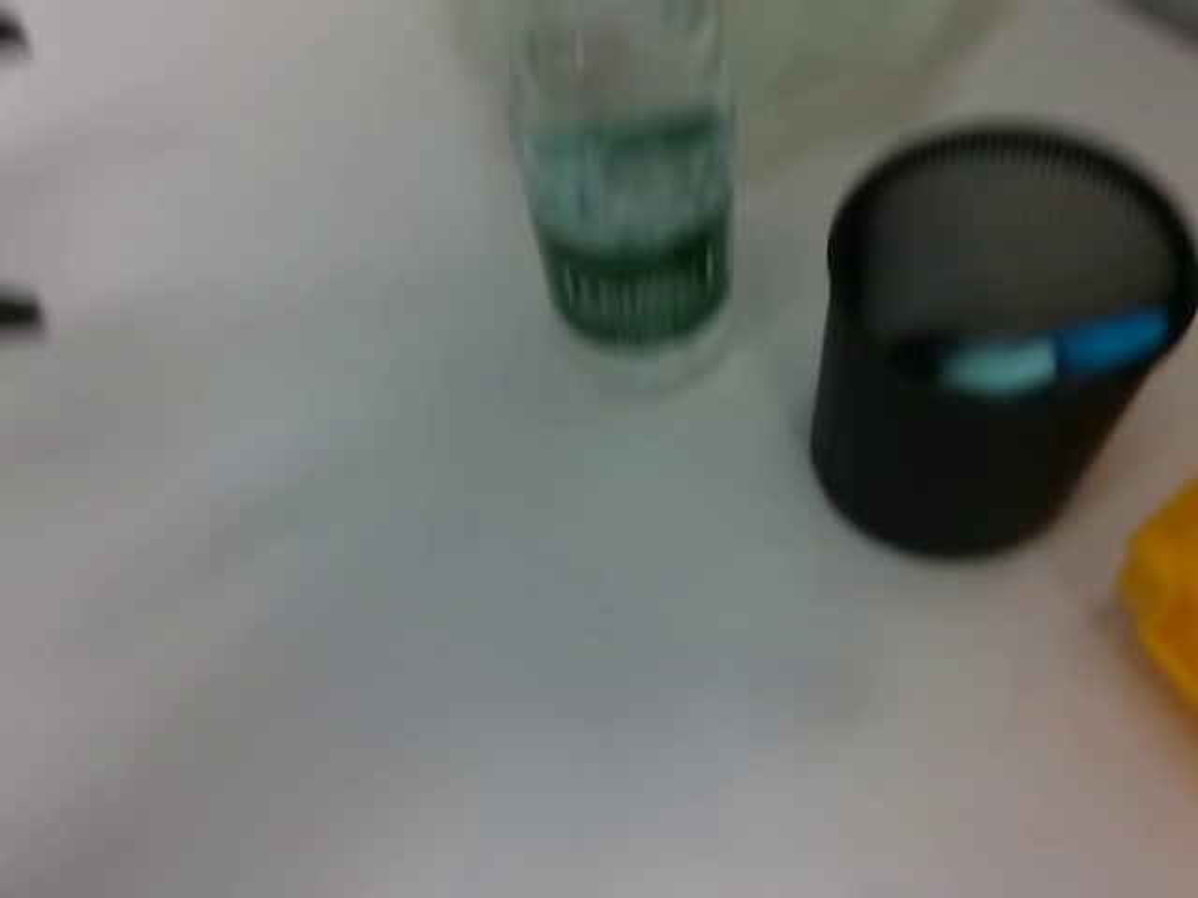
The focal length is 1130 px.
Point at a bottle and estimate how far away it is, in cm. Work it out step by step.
Location: (628, 208)
Endpoints: (525, 180), (732, 180)
Size in pixels = 732 - 525 = 207 px
Actual size ≈ 5.7 cm
Depth = focal length · actual size / size in pixels = 1130 · 5.7 / 207 = 31.1 cm
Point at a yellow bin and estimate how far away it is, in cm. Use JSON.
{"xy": [1170, 582], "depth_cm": 27.0}
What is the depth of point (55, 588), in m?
0.357
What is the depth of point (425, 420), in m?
0.374
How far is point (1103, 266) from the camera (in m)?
0.290
